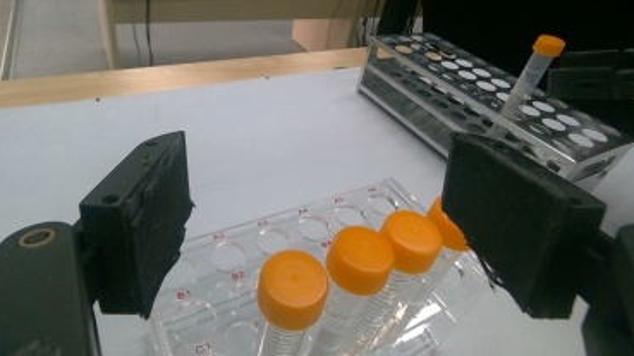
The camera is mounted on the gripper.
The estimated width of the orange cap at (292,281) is 2 cm.
